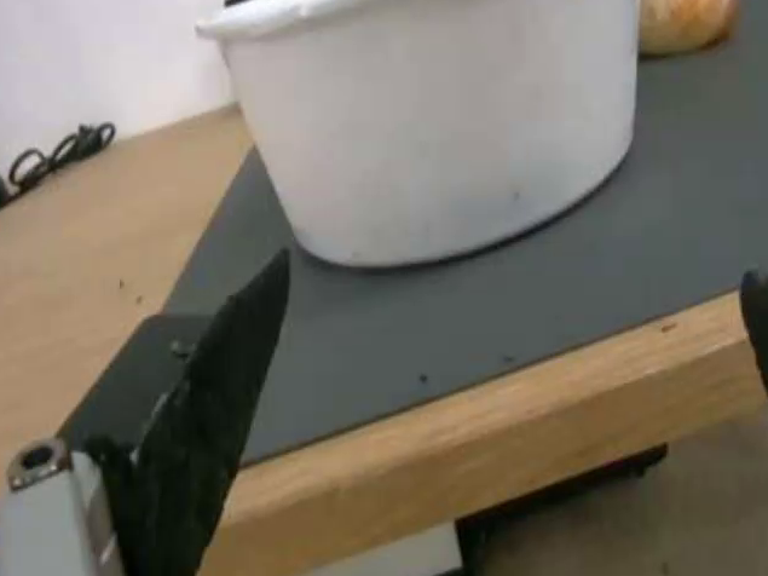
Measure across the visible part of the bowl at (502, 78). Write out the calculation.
Physical size ~ 17.3 cm
Edge pixels: (261, 155), (637, 36)
Size in the image = sqrt((637 - 261)**2 + (155 - 36)**2) = 394 px
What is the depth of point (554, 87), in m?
0.230
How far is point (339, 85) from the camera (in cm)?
21.4
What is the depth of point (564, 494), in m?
1.277
